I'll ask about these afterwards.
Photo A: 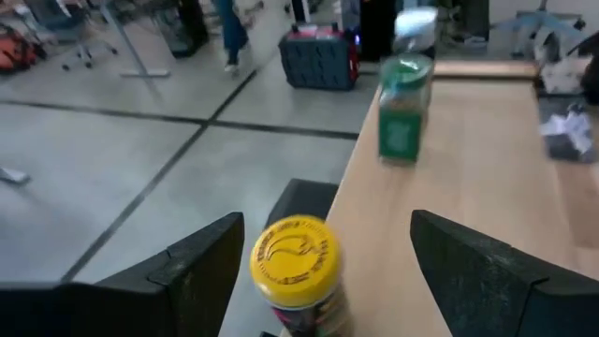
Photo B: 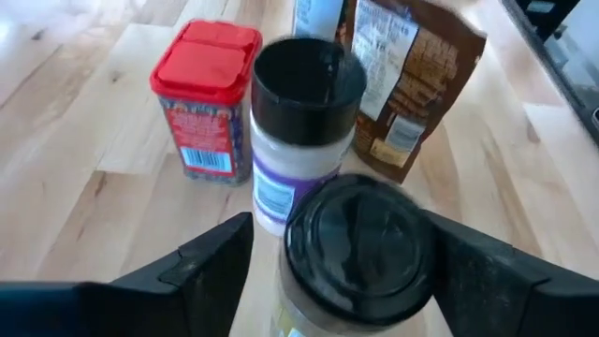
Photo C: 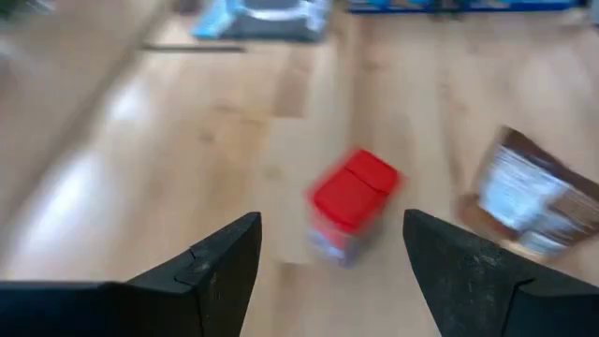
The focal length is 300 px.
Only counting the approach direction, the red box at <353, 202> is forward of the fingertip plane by 9.8 centimeters.
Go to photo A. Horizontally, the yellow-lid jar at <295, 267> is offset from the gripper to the left.
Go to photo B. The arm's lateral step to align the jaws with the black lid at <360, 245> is 0.6 centimeters right.
